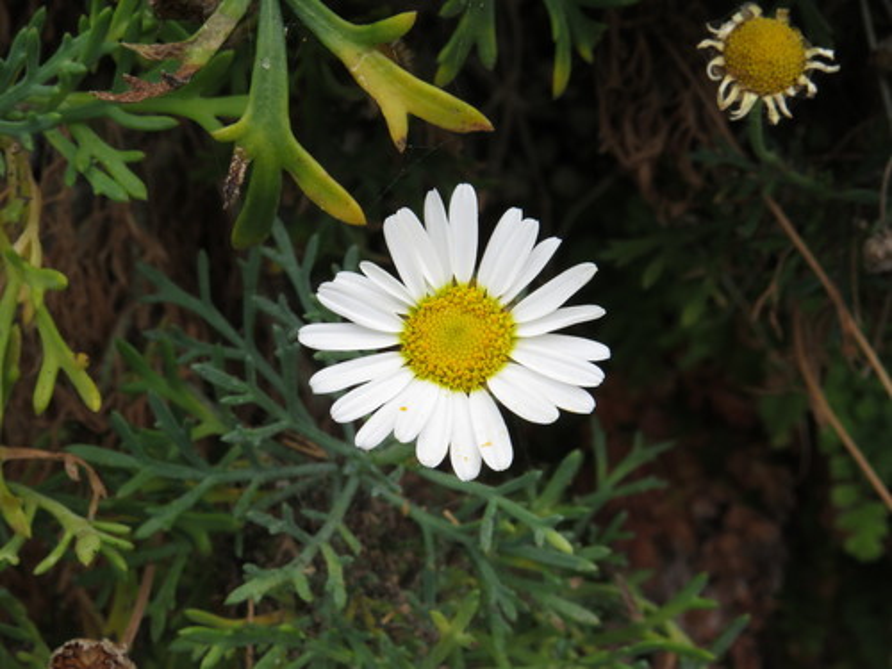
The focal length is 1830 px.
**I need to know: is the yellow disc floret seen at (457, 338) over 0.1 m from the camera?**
Yes

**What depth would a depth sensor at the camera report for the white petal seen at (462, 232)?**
Around 0.254 m

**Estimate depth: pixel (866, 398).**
Around 0.369 m

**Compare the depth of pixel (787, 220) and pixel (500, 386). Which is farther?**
Pixel (787, 220)

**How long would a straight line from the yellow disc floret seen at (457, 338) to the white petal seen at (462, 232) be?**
Around 0.015 m

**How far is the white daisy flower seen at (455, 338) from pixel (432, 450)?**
Around 0.020 m

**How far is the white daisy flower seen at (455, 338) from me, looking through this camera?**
Around 0.258 m

